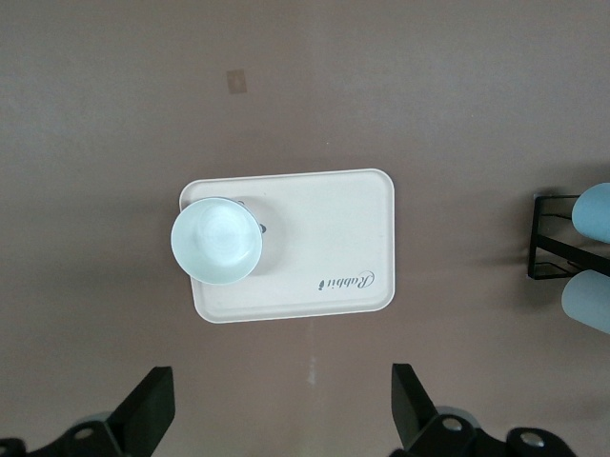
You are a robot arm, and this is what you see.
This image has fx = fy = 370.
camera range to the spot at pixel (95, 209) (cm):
52
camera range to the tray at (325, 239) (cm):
55
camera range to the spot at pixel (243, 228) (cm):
52
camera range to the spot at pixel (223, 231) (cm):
52
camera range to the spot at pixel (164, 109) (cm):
50
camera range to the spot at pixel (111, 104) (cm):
49
